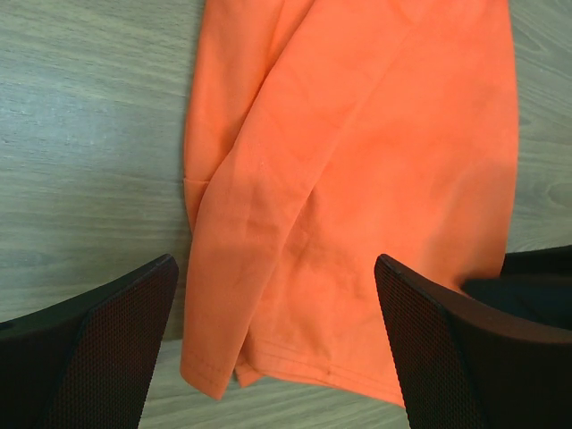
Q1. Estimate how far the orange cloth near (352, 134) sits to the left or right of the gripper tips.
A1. That's 5.0 cm to the right.

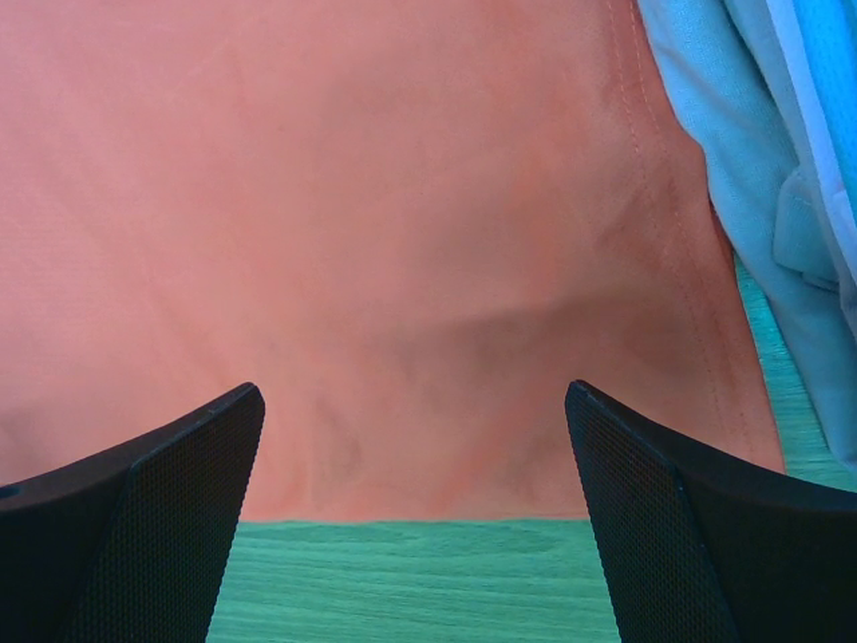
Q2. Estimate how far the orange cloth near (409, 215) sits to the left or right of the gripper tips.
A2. That's 0.2 cm to the left.

